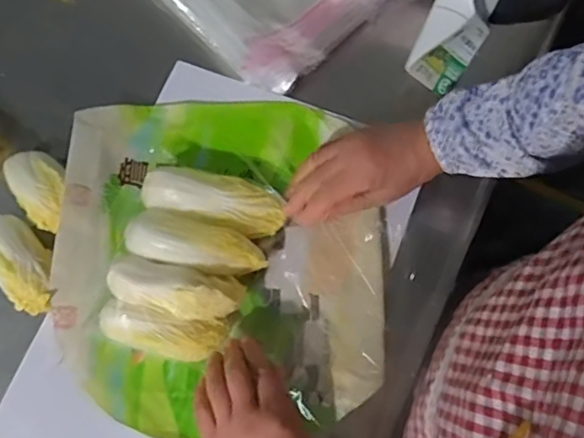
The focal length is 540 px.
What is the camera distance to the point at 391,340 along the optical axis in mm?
510

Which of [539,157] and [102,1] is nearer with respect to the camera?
[539,157]

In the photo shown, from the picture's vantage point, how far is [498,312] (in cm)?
30.2

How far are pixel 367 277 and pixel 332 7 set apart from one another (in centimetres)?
28.9

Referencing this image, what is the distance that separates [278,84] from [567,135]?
287 millimetres

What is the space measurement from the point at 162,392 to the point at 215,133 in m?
0.26

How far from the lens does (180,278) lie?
476 millimetres

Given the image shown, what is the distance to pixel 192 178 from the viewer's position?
51.2cm

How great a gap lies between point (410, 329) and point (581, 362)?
12.23 inches

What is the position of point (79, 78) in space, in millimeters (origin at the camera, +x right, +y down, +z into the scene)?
(-231, -153, 609)

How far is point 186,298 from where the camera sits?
46.2cm

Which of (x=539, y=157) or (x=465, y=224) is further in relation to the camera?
(x=465, y=224)

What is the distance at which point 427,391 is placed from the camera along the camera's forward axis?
427 mm

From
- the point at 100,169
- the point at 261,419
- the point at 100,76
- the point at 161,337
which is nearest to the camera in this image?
the point at 261,419

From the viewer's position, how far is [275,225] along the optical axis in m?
0.53

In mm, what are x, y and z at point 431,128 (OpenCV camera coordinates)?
(122, -79, 473)

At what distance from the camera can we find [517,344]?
0.863 ft

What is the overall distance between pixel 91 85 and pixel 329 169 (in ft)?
0.98

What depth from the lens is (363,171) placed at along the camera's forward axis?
0.46 meters

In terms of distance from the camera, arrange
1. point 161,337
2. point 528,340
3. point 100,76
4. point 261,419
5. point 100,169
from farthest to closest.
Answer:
point 100,76
point 100,169
point 161,337
point 261,419
point 528,340

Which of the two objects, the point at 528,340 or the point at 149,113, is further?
the point at 149,113

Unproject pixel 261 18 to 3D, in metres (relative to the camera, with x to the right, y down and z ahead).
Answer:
(-0.030, -0.202, 0.558)

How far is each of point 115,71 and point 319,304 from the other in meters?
0.34
